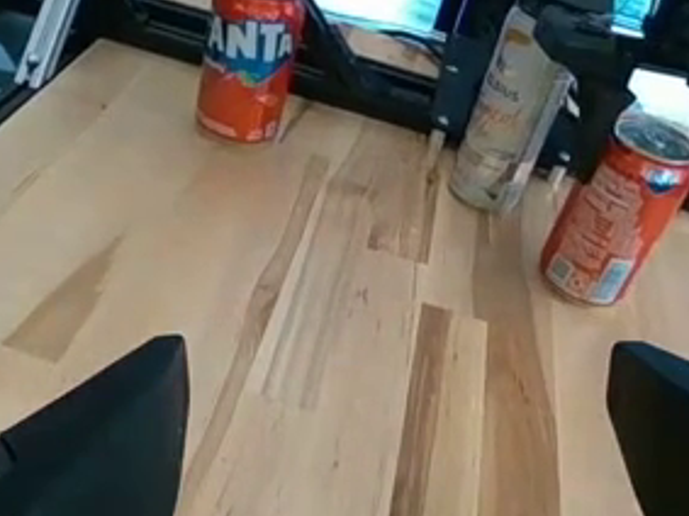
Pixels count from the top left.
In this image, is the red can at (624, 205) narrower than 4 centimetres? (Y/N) N.
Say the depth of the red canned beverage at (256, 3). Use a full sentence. The estimated depth of the red canned beverage at (256, 3) from the camera is 53.8 centimetres.
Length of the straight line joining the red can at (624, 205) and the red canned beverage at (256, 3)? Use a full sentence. The distance from the red can at (624, 205) to the red canned beverage at (256, 3) is 27.7 centimetres.
